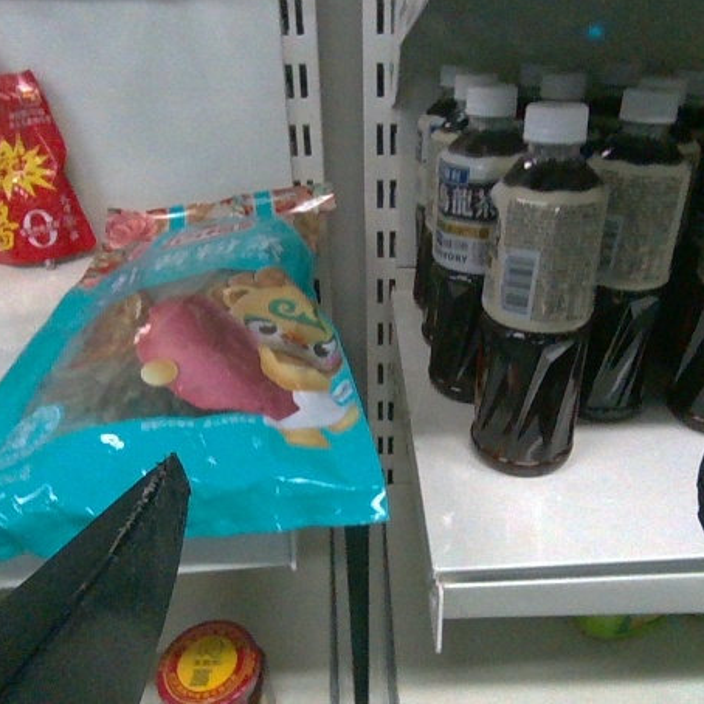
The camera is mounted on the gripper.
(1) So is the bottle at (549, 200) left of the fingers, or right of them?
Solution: right
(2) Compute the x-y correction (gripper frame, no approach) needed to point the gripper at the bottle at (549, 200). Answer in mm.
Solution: right: 72, down: 21
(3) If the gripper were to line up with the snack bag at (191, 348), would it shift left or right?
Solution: left
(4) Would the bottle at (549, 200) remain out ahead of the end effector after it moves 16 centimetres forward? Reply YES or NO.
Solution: YES
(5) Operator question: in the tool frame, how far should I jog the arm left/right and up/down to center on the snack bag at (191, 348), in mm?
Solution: left: 108, down: 94
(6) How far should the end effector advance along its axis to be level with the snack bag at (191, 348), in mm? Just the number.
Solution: 203
